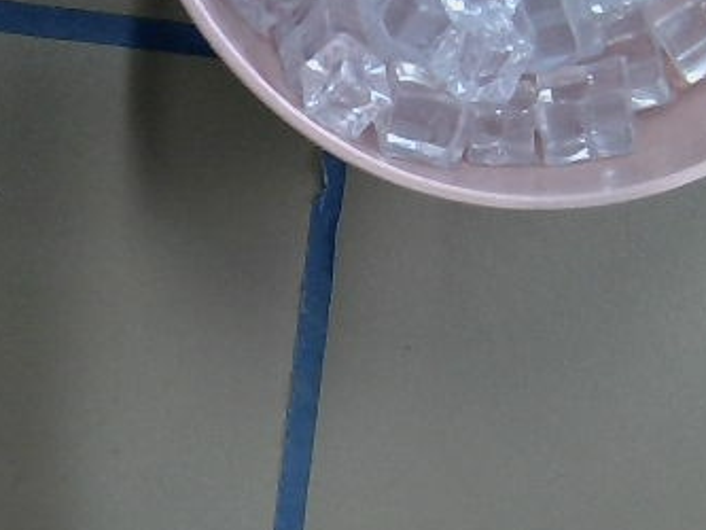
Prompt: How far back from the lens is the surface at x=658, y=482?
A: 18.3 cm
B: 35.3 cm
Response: B

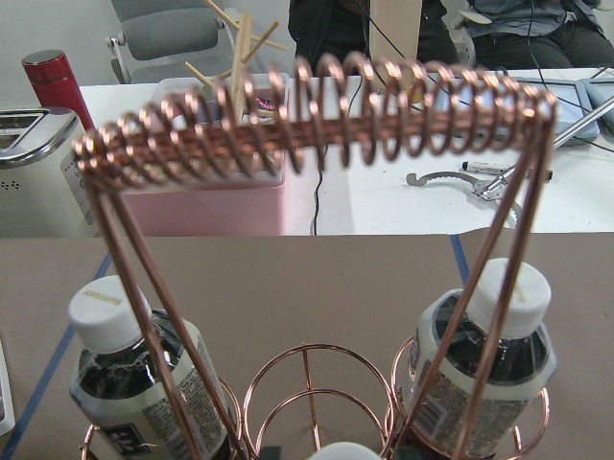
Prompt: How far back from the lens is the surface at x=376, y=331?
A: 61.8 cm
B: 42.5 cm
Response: B

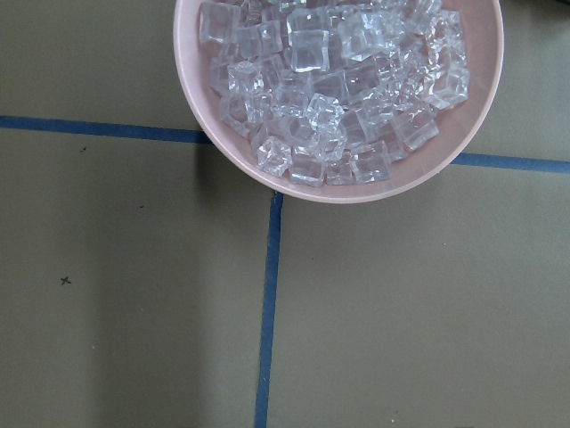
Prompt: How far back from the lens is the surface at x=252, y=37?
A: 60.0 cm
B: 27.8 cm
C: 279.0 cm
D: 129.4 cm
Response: B

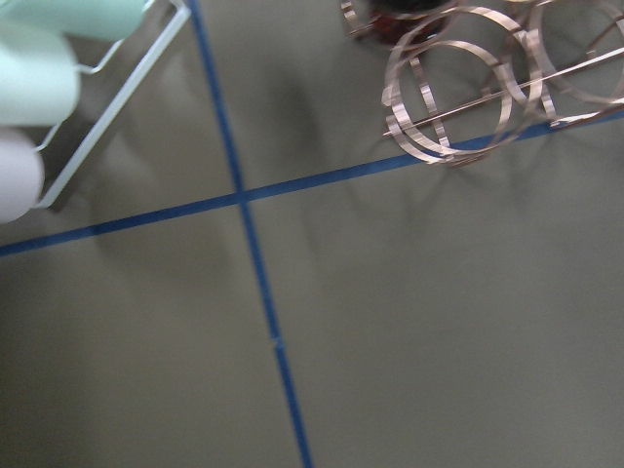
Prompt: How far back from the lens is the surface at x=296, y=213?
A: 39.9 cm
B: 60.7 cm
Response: A

